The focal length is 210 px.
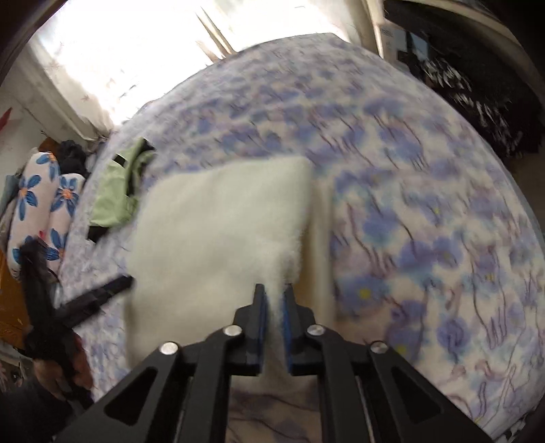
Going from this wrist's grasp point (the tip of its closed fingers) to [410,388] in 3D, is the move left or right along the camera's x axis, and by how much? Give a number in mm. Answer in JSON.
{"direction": "right", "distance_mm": 43}

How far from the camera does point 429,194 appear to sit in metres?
0.22

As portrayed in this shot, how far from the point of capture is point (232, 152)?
391mm

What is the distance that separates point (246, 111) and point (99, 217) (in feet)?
1.73

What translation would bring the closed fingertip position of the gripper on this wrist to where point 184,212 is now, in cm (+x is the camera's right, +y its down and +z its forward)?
(-9.4, -5.9, 7.4)

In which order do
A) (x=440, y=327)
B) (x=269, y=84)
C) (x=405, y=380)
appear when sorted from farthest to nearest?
(x=269, y=84) > (x=440, y=327) > (x=405, y=380)

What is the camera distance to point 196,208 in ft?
0.65

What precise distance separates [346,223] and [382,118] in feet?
0.72

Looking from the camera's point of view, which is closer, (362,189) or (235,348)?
(235,348)

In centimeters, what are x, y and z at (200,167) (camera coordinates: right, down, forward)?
(-15.4, -14.1, 40.7)

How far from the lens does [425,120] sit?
25.0 centimetres

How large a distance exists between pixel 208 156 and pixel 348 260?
35.1 centimetres

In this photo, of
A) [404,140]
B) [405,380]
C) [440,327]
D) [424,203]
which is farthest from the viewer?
[404,140]

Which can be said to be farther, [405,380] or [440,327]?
[440,327]

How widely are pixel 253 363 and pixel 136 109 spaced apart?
5.423 ft

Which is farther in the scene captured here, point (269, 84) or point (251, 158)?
point (269, 84)

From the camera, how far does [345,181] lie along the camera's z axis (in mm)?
273

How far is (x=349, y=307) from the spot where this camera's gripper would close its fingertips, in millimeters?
117

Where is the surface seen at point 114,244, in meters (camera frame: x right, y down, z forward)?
(-0.418, 0.027, 0.433)

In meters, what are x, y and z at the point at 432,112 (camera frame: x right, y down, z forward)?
(0.294, -0.226, 0.250)

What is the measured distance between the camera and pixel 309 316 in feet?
0.27

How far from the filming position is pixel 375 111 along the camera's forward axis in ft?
0.98

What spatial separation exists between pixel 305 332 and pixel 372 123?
0.36 meters

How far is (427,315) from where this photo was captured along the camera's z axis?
16.1cm

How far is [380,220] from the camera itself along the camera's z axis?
0.23m

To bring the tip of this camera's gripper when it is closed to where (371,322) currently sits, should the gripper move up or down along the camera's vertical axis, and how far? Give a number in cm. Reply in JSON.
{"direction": "down", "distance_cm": 5.5}
